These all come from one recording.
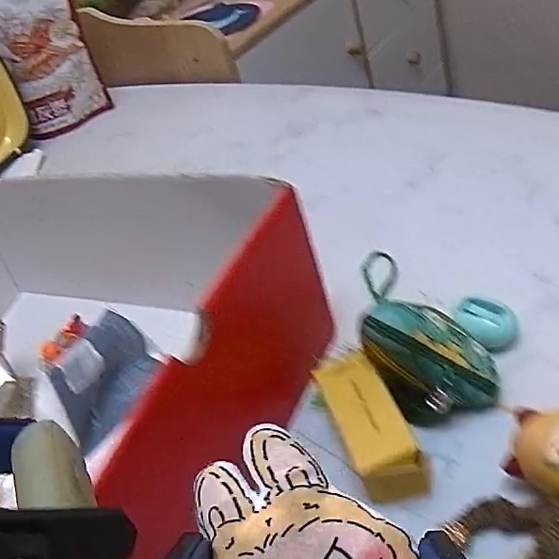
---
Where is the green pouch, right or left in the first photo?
Right

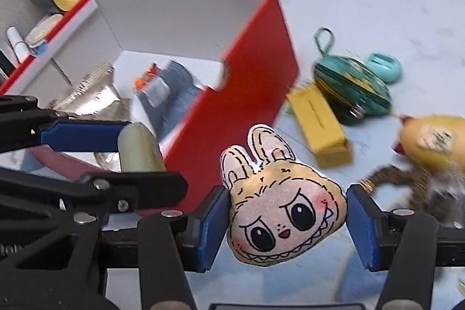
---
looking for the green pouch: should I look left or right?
Right

